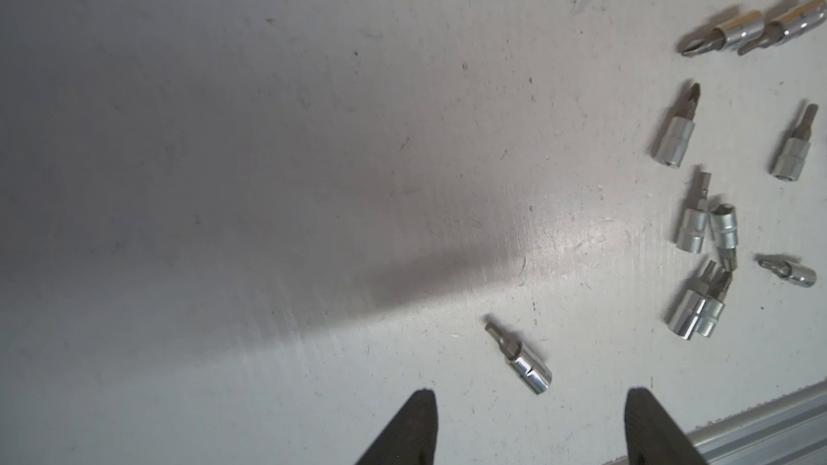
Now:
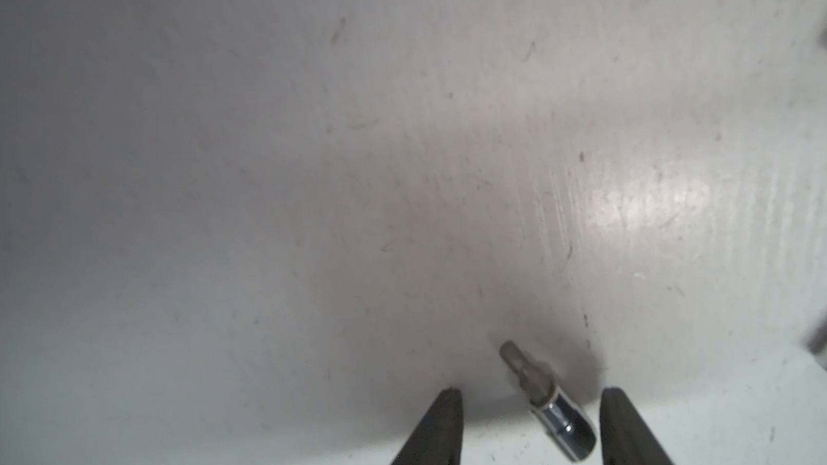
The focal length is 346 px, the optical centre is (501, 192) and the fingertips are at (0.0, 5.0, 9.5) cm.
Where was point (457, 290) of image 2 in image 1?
[458, 288]
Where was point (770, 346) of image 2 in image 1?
[642, 320]
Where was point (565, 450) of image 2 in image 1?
[531, 386]
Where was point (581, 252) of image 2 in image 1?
[530, 263]
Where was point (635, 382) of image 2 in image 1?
[565, 346]
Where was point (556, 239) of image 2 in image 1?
[516, 255]
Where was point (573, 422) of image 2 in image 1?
[535, 368]
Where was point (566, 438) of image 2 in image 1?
[531, 378]
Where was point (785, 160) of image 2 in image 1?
[637, 210]
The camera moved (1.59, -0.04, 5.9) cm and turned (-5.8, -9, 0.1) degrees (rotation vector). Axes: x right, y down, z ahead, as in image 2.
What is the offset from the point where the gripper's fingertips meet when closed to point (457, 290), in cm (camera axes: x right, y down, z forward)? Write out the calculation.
Match in image 1: (458, 288)
Lens distortion: small
Corrected for the turn = (458, 288) rotated by (5.8, 9, -0.1) degrees = (513, 251)
Disparity in x = 513 - 457 = 56 px
Pixels from centre = 513 - 501 = 12 px
Depth = (focal length * move right - pixels from centre * move ahead) / disparity = (346 * 1.59 - 12 * 5.9) / 56 = (550.14 - 70.8) / 56 = 479.34 / 56 = 8.6 cm
Right of the camera = (x - centre x) * depth / focal length = (457 - 501) * 8.6 / 346 = -1.1 cm
Down from the camera = (y - centre y) * depth / focal length = (290 - 192) * 8.6 / 346 = 2.4 cm
Offset = (right, down, depth) - fingertips = (-1.1, 2.4, 8.6) - (0.0, 5.0, 9.5) = (-1.1, -2.6, -0.9) cm
If I closed now, would that point be between the fingertips? no
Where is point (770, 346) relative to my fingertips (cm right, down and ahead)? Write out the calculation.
Match in image 1: (642, 320)
Lens distortion: small
Corrected for the turn = (642, 320) rotated by (5.8, 9, -0.1) degrees = (704, 290)
Disparity in x = 704 - 770 = -66 px
Pixels from centre = 704 - 501 = 203 px
Depth = (focal length * move right - pixels from centre * move ahead) / disparity = (346 * 1.59 - 203 * 5.9) / (-66) = (550.14 - 1197.7) / (-66) = -647.56 / (-66) = 9.8 cm
Right of the camera ~ 7.7 cm
Down from the camera ~ 4.1 cm
Offset = (right, down, depth) - fingertips = (7.7, 4.1, 9.8) - (0.0, 5.0, 9.5) = (7.7, -0.9, 0.3) cm
If I closed now, would that point be between the fingertips? no
